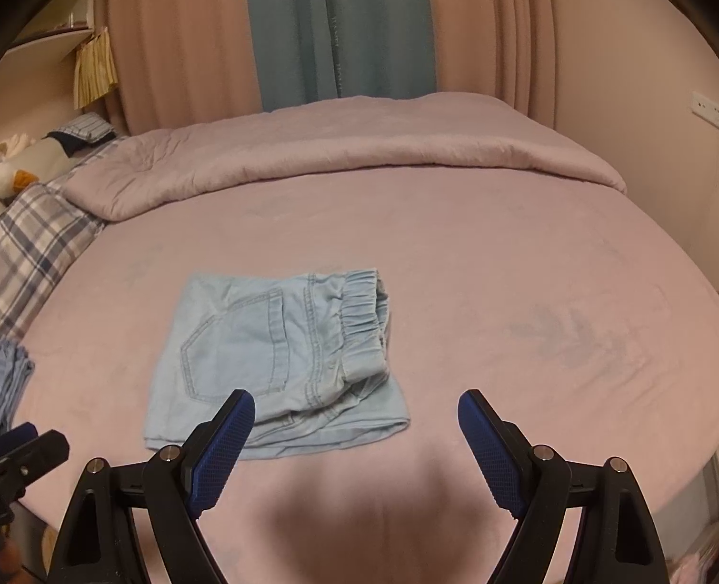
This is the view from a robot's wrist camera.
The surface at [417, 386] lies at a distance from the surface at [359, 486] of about 4 inches.
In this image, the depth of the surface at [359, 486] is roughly 7 inches.
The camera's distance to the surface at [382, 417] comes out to 9 inches.
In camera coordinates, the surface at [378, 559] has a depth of 5 inches.
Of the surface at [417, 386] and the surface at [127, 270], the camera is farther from the surface at [127, 270].
